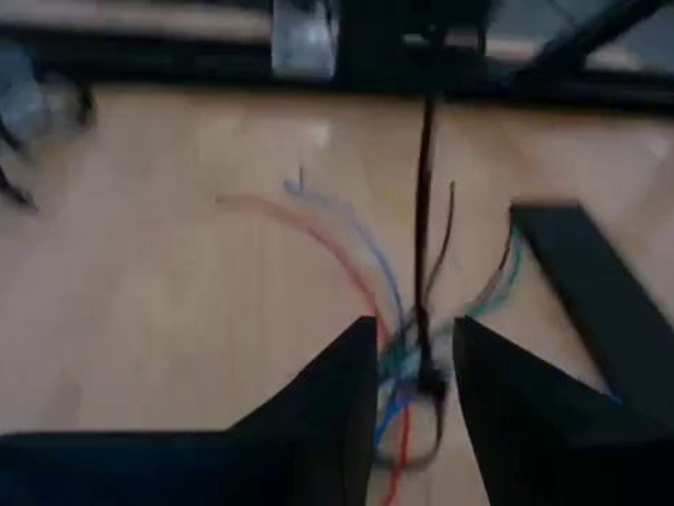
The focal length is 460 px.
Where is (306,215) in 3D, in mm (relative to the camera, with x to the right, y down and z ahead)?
(-17, -22, 271)

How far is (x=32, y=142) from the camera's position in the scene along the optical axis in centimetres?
30.1

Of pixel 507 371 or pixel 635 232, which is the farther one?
pixel 635 232

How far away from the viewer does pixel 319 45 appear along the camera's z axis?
0.400 meters

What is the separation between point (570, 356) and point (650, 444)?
0.628ft

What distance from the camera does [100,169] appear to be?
28.9 cm

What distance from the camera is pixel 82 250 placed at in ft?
0.784

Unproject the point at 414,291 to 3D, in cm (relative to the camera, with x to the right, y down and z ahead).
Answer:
(4.1, 2.0, 23.3)

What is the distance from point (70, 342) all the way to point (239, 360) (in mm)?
71

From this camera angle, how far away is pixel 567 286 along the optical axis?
23.2 centimetres

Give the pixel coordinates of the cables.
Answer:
(400,387)

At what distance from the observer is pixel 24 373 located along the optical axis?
0.621 ft

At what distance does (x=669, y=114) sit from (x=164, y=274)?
471 millimetres

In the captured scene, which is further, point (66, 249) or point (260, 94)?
point (260, 94)

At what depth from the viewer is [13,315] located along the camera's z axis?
209mm

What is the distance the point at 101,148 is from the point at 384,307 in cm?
21.3

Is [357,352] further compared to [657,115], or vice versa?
[657,115]

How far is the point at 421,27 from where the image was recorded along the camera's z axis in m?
0.369
